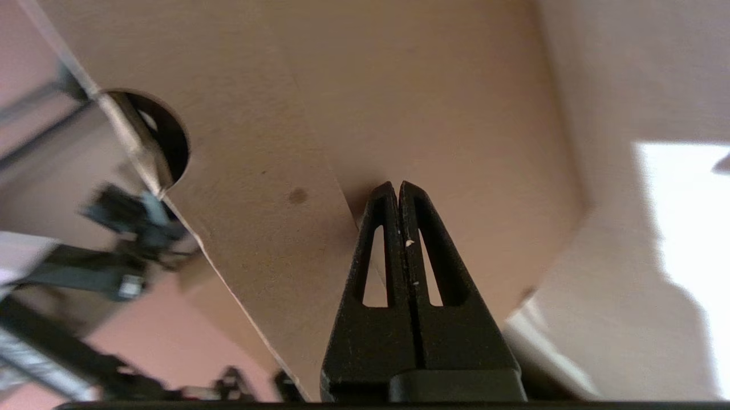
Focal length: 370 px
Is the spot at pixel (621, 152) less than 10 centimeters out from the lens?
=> No.
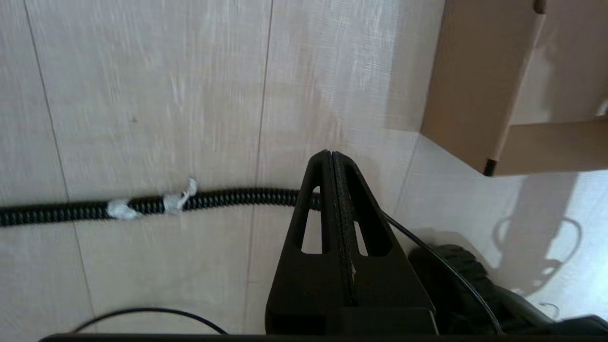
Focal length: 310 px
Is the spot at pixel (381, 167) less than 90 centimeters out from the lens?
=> Yes.
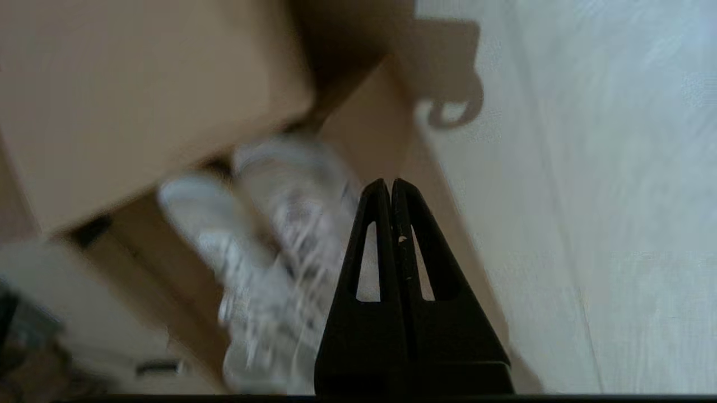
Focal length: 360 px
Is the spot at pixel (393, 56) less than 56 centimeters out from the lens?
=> Yes.
